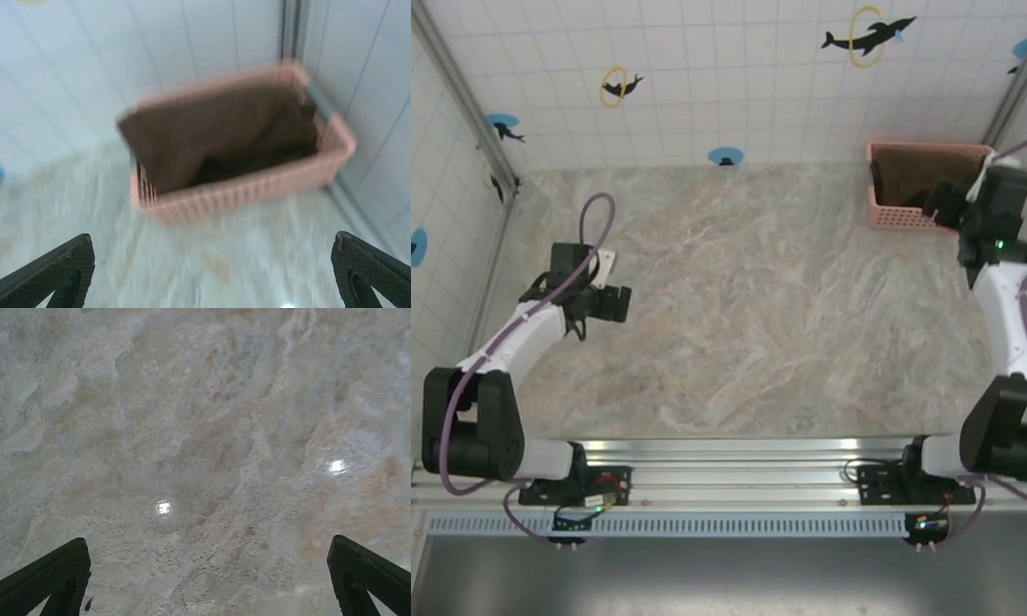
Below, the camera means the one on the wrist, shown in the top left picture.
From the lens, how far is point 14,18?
1.045ft

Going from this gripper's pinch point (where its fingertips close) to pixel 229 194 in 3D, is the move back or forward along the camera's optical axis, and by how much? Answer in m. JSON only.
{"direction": "forward", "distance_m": 0.244}

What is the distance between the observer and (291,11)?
38.7 centimetres

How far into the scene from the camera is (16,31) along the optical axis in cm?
33.0

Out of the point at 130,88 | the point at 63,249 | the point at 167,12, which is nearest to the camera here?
the point at 63,249

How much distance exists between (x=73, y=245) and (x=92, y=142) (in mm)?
467

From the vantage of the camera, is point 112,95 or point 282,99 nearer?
point 282,99

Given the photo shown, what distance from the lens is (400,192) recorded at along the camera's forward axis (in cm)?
30.5

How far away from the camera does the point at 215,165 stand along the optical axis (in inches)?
13.84

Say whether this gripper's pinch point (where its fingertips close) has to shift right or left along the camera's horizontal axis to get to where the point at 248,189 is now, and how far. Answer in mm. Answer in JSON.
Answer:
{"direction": "right", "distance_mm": 52}

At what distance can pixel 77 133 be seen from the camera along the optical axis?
0.48 metres

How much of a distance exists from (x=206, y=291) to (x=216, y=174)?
0.15 m

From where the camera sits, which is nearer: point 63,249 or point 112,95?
point 63,249

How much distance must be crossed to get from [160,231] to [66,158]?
273 millimetres

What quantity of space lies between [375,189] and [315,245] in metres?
0.12

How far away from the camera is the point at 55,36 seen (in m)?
0.35

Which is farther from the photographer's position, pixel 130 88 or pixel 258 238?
pixel 130 88

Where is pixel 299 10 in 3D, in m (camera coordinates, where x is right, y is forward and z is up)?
(0.139, 0.381, 0.220)

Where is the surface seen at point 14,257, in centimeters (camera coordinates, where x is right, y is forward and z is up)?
(-30.8, 39.7, -16.3)

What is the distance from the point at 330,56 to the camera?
0.36m

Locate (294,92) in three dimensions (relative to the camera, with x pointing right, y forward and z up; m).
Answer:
(0.131, 0.384, 0.096)

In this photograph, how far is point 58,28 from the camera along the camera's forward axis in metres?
0.34

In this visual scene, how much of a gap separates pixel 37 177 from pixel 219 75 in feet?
1.33

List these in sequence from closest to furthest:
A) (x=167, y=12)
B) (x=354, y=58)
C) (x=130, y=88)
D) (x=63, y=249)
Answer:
(x=63, y=249), (x=354, y=58), (x=167, y=12), (x=130, y=88)

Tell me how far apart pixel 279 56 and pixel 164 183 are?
320mm

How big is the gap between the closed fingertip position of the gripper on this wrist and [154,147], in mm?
253

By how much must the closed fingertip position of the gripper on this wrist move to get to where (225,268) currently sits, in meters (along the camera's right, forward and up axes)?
(0.020, 0.236, -0.114)
